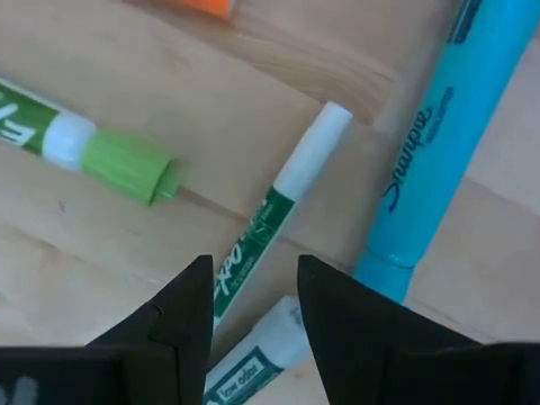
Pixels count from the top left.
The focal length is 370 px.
Prompt: Assuming the lens faces south, is the blue highlighter seen at (446,146) west or east of the thin green-and-white marker seen at (267,228)?
Response: west

Prompt: Which way, right or left in the camera's view, would the thin green-and-white marker seen at (267,228) move if kicked on the side turned toward the blue highlighter seen at (446,146)?
Response: left

Prompt: After a quarter turn clockwise of the image, which of the blue highlighter seen at (446,146) or the thin green-and-white marker seen at (267,228) lies closer to the left edge?
Response: the thin green-and-white marker

